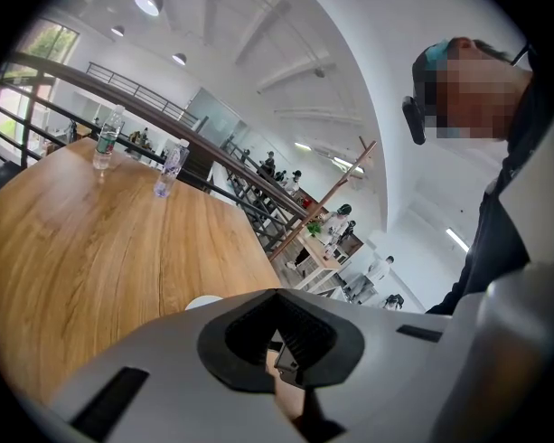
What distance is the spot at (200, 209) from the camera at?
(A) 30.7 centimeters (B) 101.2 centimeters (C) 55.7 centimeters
C
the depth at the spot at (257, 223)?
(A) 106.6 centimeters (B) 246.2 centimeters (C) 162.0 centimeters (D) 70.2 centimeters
B
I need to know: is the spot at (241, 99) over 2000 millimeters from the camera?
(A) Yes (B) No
A
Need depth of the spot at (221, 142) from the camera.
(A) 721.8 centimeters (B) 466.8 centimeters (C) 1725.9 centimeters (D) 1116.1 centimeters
B
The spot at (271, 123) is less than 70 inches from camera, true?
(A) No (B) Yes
A
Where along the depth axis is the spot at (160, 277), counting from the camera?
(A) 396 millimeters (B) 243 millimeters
B
